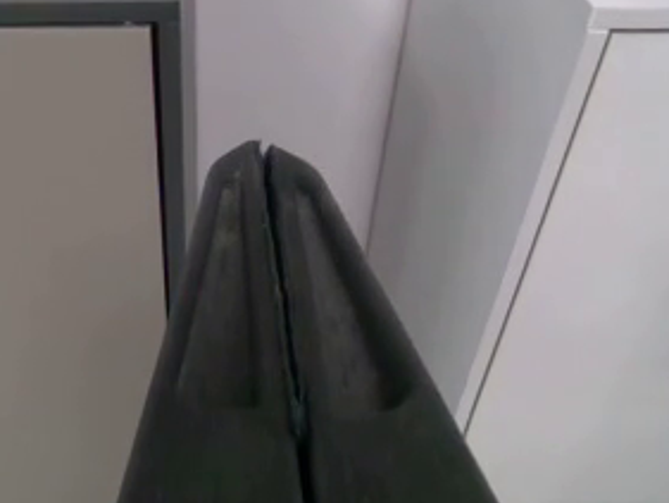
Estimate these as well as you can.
> nearer the camera? the surface at (298, 106) or the surface at (586, 275)
It looks like the surface at (586, 275) is nearer.
> How far off is the surface at (36, 172) from whoever took this picture?
Estimated at 35.3 centimetres.
> Measure how far the surface at (298, 106) and the surface at (586, 275) are from each other.
Around 30.3 centimetres.
> please estimate depth for the surface at (594, 129)
Maybe 37.2 centimetres.
> Which has more distance from the camera: the surface at (113, 110) or the surface at (32, 342)?
The more distant is the surface at (32, 342).
> Please compute the straight-line distance between the surface at (594, 129) and the surface at (167, 46).
My estimate is 19.0 centimetres.
> How far do you reckon the surface at (113, 110) is from the surface at (36, 172)?
approx 5.2 centimetres
> How far away from the viewer does the surface at (167, 46) sit?
Estimated at 31.9 centimetres.
